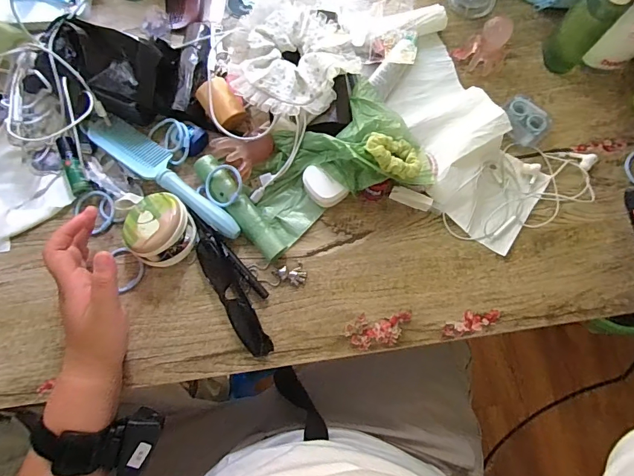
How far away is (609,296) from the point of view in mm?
451

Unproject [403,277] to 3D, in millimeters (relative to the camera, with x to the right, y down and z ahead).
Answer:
(96, 44, 452)

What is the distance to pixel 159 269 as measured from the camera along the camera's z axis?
45.2 cm

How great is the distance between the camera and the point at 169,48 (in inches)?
19.74

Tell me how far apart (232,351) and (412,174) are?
26.9 cm

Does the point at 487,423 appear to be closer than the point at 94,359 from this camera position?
No

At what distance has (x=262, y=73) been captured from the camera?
17.76 inches

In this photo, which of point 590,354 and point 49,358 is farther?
point 590,354

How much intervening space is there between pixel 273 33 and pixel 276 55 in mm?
25

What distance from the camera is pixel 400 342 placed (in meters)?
0.436

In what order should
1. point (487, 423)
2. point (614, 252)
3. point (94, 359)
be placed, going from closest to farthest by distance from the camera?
point (94, 359) < point (614, 252) < point (487, 423)

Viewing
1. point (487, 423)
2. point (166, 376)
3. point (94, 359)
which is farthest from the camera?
point (487, 423)

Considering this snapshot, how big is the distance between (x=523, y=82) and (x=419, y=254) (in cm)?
27.2

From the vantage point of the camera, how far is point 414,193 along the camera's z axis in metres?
0.456

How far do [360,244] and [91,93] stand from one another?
1.129 feet

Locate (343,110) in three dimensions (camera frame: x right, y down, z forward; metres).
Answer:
(0.031, -0.150, 0.474)

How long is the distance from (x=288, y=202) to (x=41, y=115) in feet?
1.019

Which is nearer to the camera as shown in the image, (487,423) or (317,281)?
(317,281)

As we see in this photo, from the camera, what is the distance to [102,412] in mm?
378

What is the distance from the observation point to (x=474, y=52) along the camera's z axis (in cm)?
51.0

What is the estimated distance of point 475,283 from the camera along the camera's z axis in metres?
0.451

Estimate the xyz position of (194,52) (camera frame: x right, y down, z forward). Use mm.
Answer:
(-149, -224, 489)

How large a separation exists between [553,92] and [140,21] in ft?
1.776
